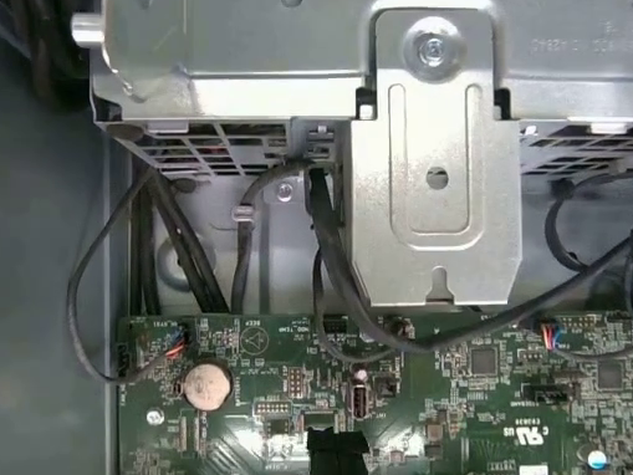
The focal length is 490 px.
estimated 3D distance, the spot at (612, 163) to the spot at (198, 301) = 189 mm
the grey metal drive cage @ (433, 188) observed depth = 142 mm
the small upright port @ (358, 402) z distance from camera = 204 mm
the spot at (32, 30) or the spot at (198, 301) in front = the spot at (32, 30)
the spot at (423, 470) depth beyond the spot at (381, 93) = 74 mm
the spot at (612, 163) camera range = 206 mm
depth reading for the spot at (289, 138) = 164 mm
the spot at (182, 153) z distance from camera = 184 mm
